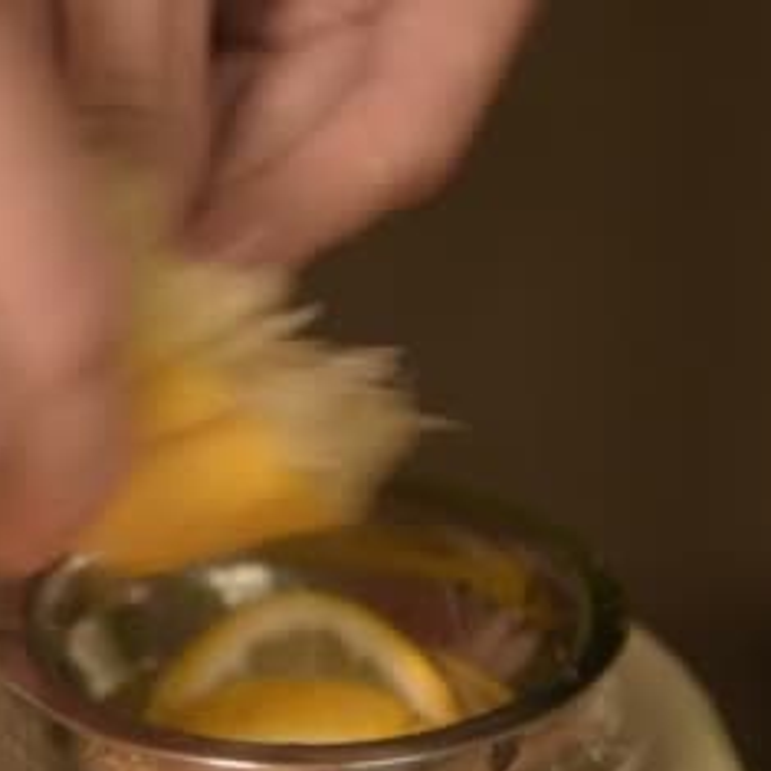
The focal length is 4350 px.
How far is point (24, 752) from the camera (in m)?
0.556
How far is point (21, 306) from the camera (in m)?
0.453
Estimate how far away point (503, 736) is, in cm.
53.0
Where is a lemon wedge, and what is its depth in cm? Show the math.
Pixel: (237, 415)
Endpoints: (126, 185), (277, 536)
Size in the image = sqrt((277 - 126)^2 + (536 - 185)^2) = 382 px
Real size ≈ 4.7 cm
Depth = focal length * real size / size in the image = 4350 * 4.7 / 382 = 53.5 cm
